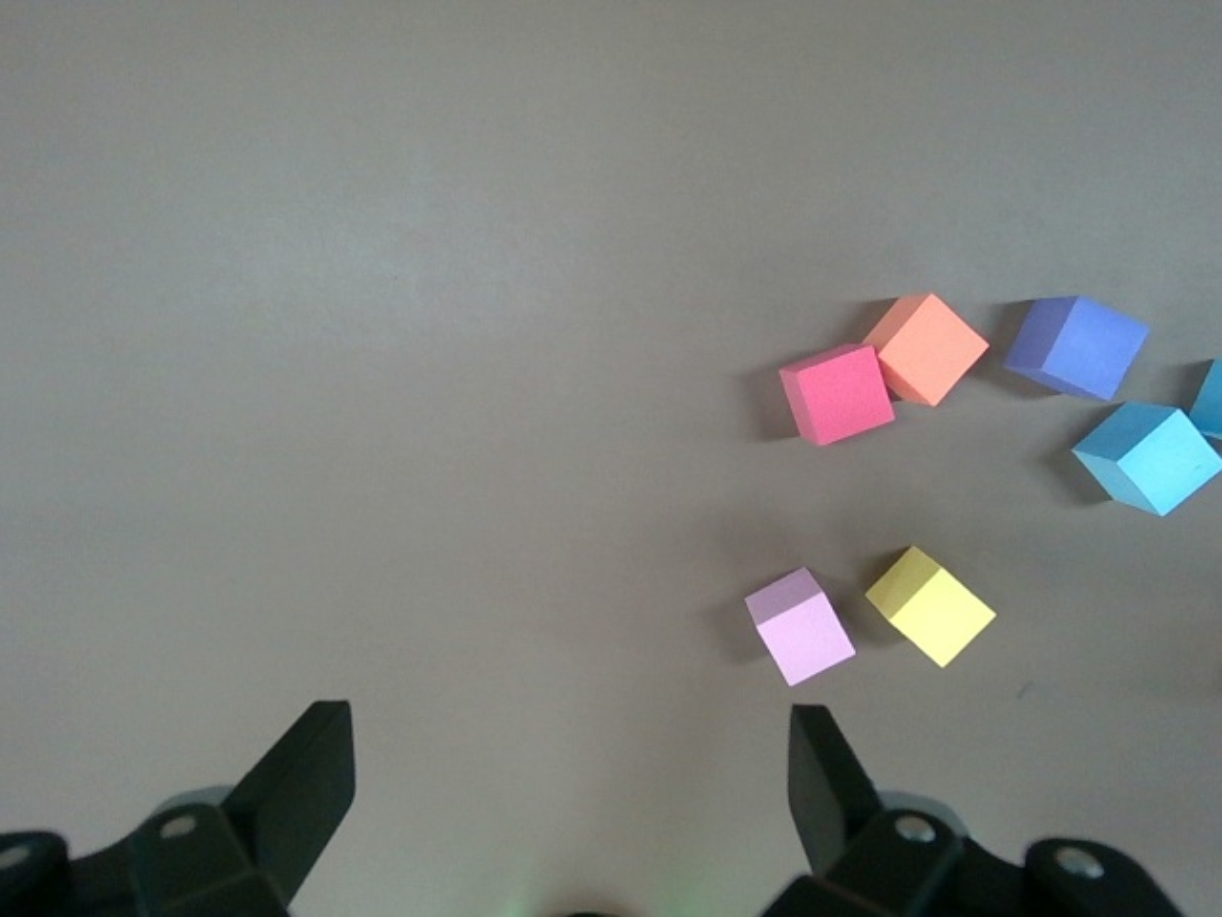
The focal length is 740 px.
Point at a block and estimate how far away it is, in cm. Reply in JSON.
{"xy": [795, 619], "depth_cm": 58.5}
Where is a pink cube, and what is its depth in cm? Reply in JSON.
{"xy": [837, 396], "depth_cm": 55.5}
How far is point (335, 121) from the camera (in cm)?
58.0
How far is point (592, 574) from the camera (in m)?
0.645
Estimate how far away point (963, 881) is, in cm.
9.8
